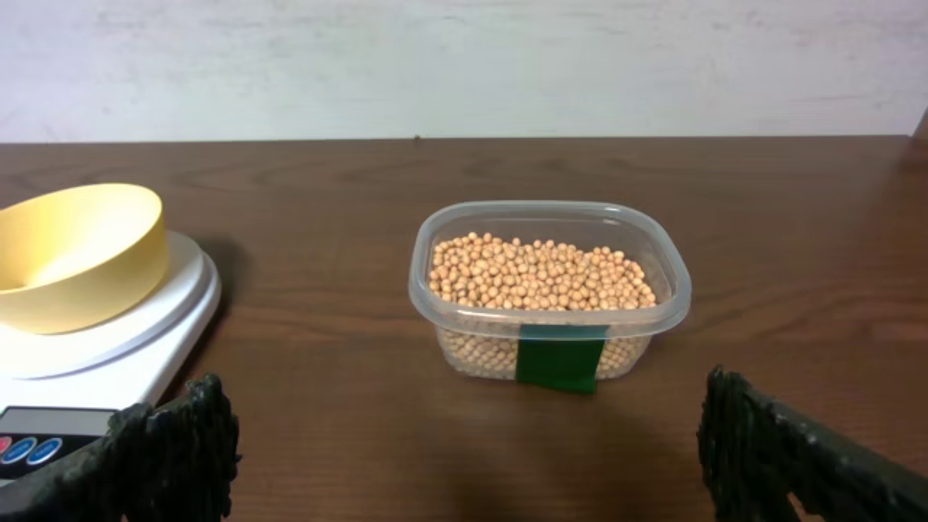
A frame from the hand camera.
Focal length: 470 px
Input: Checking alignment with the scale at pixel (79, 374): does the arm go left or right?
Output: left
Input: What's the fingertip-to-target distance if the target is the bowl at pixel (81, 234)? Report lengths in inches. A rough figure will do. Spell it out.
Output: fourteen inches
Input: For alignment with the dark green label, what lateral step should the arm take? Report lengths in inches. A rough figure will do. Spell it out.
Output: right by two inches
